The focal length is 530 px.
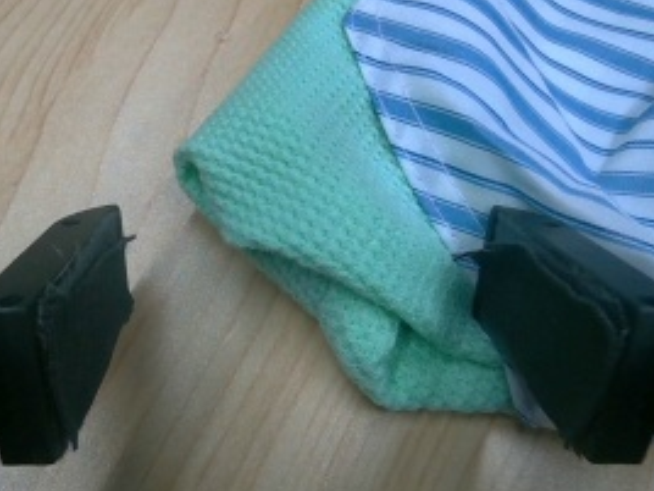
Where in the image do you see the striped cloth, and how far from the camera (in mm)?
(589,94), 120 mm

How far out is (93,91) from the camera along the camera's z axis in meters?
0.122

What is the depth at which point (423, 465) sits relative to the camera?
0.096 m

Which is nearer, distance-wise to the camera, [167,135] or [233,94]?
[233,94]

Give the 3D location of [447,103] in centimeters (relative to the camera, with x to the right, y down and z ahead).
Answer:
(2.2, -2.6, 10.0)

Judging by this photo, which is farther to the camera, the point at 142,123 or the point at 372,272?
the point at 142,123

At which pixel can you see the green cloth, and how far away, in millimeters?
(323, 279), 88 millimeters

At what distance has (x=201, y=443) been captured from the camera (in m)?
0.092

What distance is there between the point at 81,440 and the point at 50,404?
1.22 inches

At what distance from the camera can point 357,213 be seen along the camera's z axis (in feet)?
0.293

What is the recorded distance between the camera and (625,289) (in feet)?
0.226

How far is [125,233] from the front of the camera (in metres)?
0.108

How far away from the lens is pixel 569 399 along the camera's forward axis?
0.240 feet

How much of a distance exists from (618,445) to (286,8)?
0.124m

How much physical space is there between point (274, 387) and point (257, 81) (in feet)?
0.185

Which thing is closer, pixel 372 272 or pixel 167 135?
pixel 372 272

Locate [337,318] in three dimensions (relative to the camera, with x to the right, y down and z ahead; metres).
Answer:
(0.002, 0.012, 0.088)

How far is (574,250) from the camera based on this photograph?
78 millimetres

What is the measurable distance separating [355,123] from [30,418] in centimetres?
7.1
